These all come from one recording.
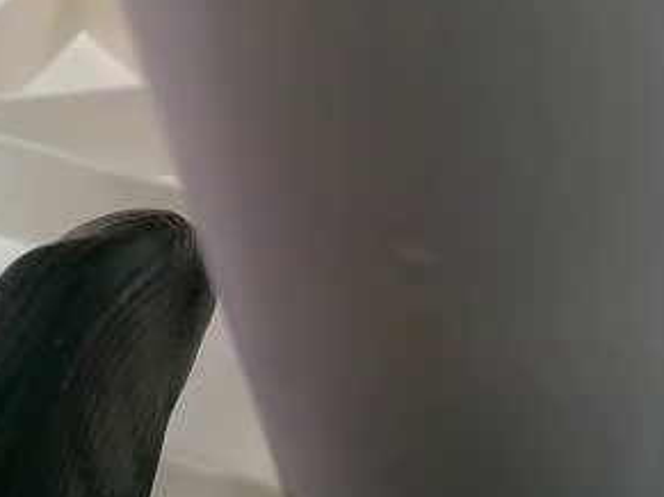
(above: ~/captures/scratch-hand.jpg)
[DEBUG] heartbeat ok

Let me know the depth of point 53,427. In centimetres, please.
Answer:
Approx. 6.5 centimetres.
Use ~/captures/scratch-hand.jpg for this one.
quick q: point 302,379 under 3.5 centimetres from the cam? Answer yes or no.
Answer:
No.
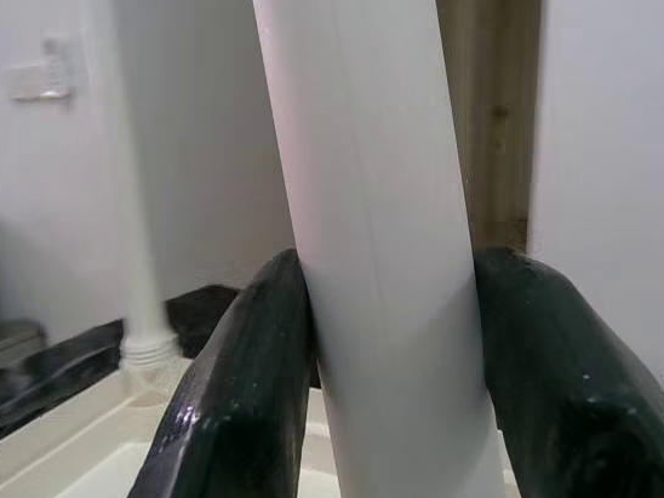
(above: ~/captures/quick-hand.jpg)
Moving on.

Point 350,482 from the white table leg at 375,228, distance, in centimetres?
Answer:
Approx. 4.8 centimetres.
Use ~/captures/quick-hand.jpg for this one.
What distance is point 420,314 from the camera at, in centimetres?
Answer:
Approx. 7.8 centimetres.
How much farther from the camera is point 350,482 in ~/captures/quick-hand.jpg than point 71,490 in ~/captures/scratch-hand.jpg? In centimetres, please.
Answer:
2.4 centimetres.
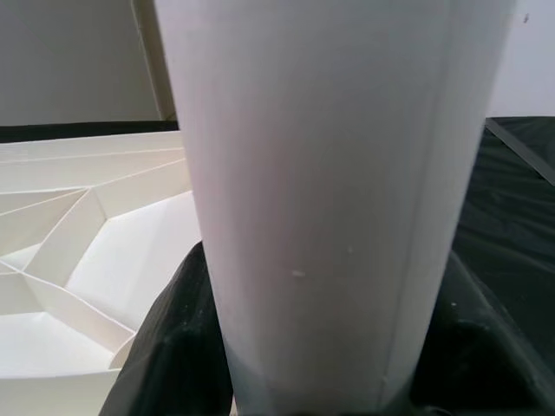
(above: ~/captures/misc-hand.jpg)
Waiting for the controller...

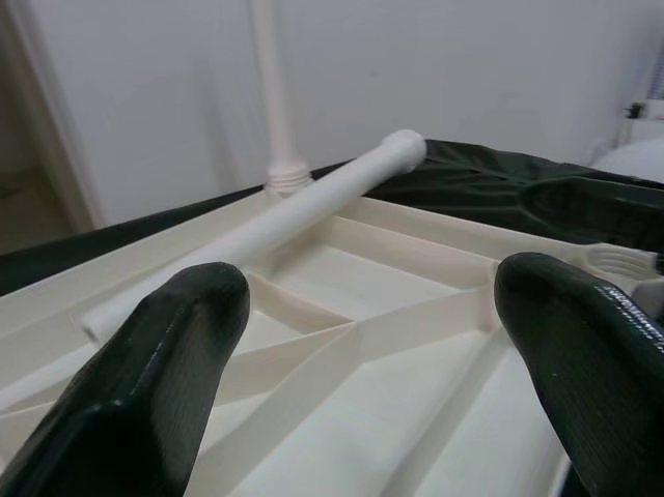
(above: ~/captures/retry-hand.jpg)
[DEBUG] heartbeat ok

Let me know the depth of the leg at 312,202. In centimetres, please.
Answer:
Approx. 36.5 centimetres.
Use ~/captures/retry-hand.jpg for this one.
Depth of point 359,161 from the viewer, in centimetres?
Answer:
Approx. 41.1 centimetres.
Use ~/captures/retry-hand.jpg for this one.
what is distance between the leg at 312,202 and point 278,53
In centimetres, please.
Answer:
Approx. 15.5 centimetres.
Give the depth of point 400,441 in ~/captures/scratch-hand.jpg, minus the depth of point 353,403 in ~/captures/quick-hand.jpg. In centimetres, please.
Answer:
-2.0 centimetres.
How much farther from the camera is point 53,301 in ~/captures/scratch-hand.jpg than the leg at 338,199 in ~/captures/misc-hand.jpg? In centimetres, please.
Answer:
2.2 centimetres.
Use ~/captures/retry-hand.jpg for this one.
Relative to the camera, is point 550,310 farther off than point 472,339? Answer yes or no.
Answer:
No.
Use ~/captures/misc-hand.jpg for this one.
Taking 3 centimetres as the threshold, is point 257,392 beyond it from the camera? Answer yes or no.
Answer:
Yes.
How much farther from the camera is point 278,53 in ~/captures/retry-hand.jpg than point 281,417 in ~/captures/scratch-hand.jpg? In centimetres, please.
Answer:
32.6 centimetres.
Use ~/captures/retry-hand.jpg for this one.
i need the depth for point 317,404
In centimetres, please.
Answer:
Approx. 23.6 centimetres.
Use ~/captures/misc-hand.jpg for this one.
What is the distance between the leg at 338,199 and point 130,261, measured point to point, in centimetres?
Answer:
Approx. 22.6 centimetres.
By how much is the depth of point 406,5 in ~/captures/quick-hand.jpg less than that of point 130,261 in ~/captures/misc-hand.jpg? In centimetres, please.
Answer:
16.7 centimetres.
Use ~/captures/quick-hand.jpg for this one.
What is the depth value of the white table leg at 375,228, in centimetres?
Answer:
Approx. 7.7 centimetres.
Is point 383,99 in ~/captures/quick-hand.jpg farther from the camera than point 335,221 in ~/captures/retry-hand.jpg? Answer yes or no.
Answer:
No.
